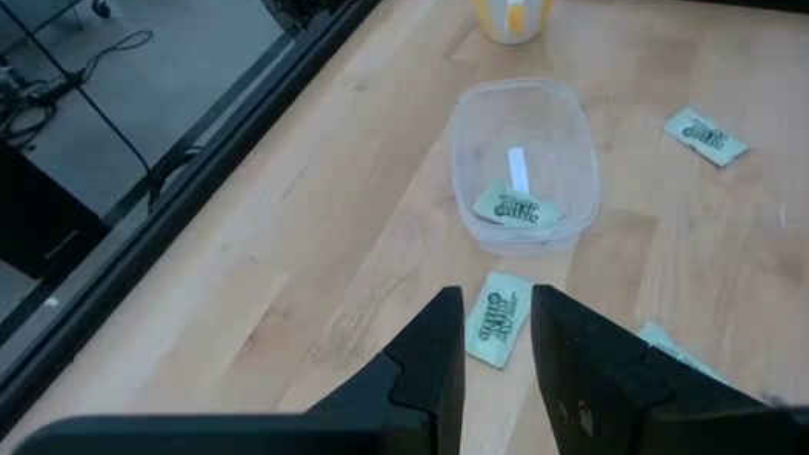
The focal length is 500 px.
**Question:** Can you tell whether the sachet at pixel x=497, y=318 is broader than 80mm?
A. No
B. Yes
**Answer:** A

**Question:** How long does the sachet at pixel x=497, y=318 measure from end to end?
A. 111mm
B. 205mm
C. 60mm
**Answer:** C

